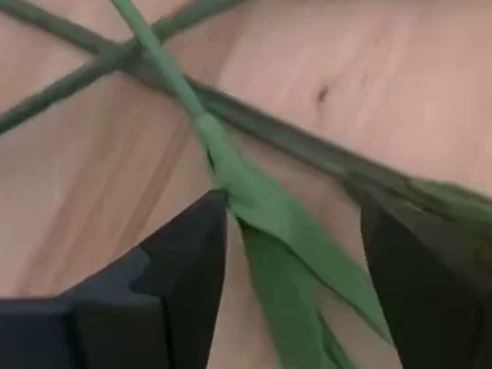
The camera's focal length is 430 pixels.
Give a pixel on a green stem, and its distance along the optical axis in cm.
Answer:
<269, 216>, 11 centimetres
